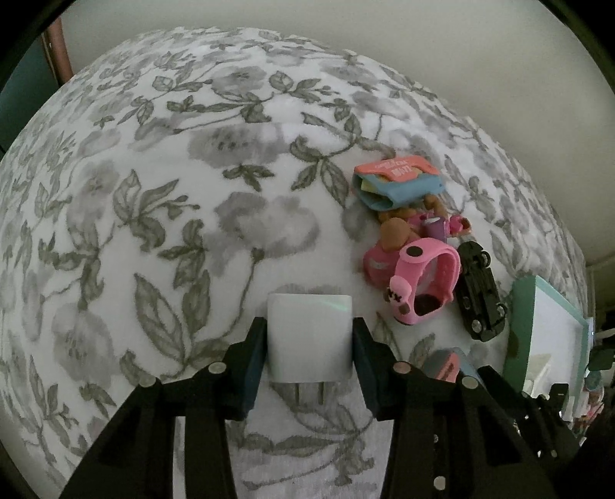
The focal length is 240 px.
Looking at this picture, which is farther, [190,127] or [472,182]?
[472,182]

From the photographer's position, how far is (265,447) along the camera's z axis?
0.356 feet

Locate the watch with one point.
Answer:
[423, 284]

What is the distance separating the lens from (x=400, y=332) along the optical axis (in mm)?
142

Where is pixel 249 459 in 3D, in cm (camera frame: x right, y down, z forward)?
(-3.5, 11.9, 10.4)

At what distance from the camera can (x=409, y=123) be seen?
211 millimetres

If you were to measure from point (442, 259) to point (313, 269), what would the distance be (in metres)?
0.083

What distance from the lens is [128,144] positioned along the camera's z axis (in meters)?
0.149

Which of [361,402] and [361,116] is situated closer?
[361,402]

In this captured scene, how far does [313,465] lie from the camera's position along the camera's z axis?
0.108 metres

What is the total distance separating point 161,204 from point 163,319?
78mm

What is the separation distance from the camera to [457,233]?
14.0 centimetres

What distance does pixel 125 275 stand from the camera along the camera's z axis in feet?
0.400

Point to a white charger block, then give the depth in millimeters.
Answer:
(309,334), 105 millimeters

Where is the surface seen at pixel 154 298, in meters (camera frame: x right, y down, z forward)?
(-0.094, 0.021, 0.123)

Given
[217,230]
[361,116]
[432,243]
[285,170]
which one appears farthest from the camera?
[361,116]

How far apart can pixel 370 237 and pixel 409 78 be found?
0.306m

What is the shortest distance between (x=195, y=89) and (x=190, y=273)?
207 millimetres

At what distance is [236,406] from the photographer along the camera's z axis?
65 mm
